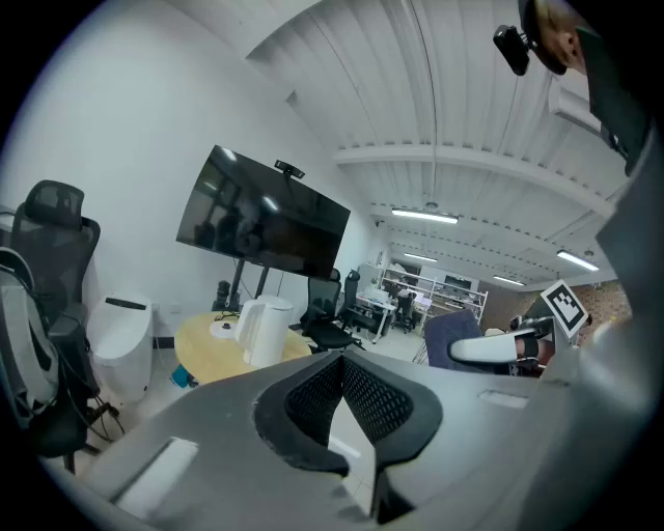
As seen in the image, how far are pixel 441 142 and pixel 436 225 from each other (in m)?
2.304

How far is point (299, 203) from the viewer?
1.146 m

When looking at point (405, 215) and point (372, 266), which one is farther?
point (372, 266)

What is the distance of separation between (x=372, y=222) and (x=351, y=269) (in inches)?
58.37

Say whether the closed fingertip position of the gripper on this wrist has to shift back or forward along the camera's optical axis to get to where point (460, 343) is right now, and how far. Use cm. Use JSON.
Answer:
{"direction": "forward", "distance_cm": 2.7}

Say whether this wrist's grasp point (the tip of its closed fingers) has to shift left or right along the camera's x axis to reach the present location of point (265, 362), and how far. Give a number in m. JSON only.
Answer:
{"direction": "left", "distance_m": 0.253}

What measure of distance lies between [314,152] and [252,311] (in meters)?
2.137

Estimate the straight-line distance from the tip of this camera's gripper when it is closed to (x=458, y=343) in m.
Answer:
0.136

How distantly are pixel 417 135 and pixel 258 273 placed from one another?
7.967 feet

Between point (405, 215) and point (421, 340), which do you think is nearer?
point (405, 215)

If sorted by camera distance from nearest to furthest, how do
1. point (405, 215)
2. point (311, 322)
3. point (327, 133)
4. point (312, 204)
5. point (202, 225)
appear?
point (202, 225)
point (312, 204)
point (311, 322)
point (327, 133)
point (405, 215)

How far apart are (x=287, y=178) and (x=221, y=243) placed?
664mm

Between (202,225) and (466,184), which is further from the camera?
(466,184)

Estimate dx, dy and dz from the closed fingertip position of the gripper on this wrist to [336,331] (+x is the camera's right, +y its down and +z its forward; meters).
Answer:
(0.006, 0.692, 1.629)

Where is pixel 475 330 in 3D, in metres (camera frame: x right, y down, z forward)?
(0.167, 0.075, 0.142)

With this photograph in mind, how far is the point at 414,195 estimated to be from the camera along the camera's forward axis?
2.549 meters

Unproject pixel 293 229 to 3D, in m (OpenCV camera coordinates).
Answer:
(-0.326, -0.290, 1.165)

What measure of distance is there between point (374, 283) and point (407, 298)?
145.7 centimetres

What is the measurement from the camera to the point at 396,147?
5.292 ft

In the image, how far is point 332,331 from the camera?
5.583 ft

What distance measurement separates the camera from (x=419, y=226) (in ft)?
12.068

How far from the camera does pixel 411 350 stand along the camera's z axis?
2843 mm

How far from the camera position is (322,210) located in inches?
49.50

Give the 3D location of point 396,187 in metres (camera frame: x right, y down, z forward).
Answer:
(1.092, -1.429, 2.509)

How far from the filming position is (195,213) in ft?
2.557

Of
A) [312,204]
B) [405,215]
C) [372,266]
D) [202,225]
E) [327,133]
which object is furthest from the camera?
[372,266]

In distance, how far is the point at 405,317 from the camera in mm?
4034
